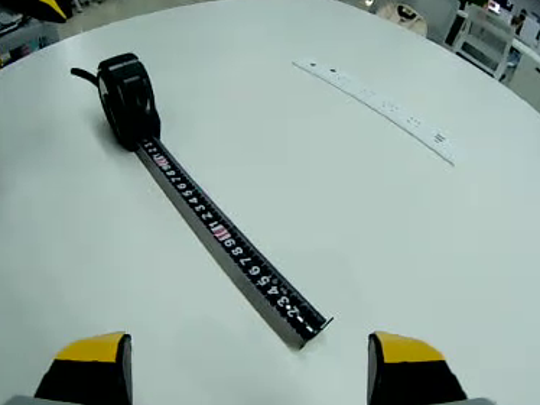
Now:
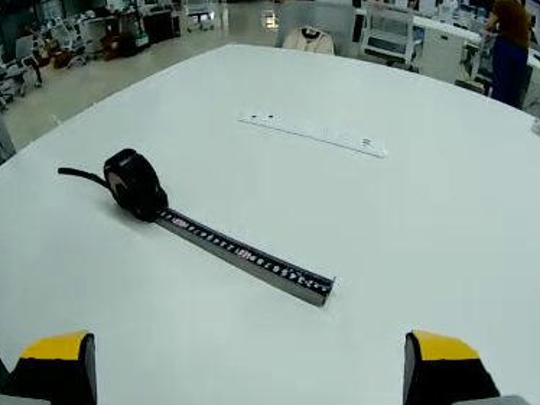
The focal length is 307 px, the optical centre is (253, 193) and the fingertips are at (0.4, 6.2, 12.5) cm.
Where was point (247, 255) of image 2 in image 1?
[224, 235]
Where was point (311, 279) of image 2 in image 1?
[296, 306]
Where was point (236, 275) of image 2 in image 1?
[200, 257]
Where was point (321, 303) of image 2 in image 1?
[299, 345]
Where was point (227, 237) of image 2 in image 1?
[208, 200]
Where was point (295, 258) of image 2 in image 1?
[290, 262]
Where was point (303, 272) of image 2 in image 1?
[291, 291]
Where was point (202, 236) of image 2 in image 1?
[179, 188]
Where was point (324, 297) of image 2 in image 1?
[305, 339]
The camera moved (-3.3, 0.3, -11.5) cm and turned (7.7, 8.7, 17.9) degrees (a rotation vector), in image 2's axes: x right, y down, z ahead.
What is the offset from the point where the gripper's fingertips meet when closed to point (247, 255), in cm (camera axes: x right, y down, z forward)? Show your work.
Same point in image 1: (224, 235)
Lens distortion: small
Corrected for the turn = (224, 235) rotated by (-7.7, -8.7, -17.9) degrees = (197, 294)
Shift in x = 197 − 247 = -50 px
Pixels from centre = 197 − 253 = -56 px
Depth = (focal length × move right − pixels from centre × move ahead) / shift = (307 × (-3.3) − (-56) × (-11.5)) / (-50) = (-1013.1 − 644) / (-50) = -1657.1 / (-50) = 33.1 cm
Right of the camera = (x − centre x) × depth / focal length = (247 − 253) × 33.1 / 307 = -0.6 cm
Down from the camera = (y − centre y) × depth / focal length = (255 − 193) × 33.1 / 307 = 6.7 cm
Offset = (right, down, depth) − fingertips = (-0.6, 6.7, 33.1) − (0.4, 6.2, 12.5) = (-1.0, 0.5, 20.6) cm
Between the fingers? no
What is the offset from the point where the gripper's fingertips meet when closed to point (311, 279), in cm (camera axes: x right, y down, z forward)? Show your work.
Same point in image 1: (296, 306)
Lens distortion: small
Corrected for the turn = (296, 306) rotated by (-7.7, -8.7, -17.9) degrees = (291, 340)
Shift in y = 340 − 279 = 61 px
Pixels from centre = 340 − 193 = 147 px
Depth = (focal length × move down − pixels from centre × move ahead) / shift = (307 × 0.3 − 147 × (-11.5)) / 61 = (92.1 − (-1690.5)) / 61 = 1782.6 / 61 = 29.2 cm
Right of the camera ≈ 5.7 cm
Down from the camera ≈ 8.5 cm
Offset = (right, down, depth) − fingertips = (5.7, 8.5, 29.2) − (0.4, 6.2, 12.5) = (5.3, 2.3, 16.7) cm
Between the fingers? no
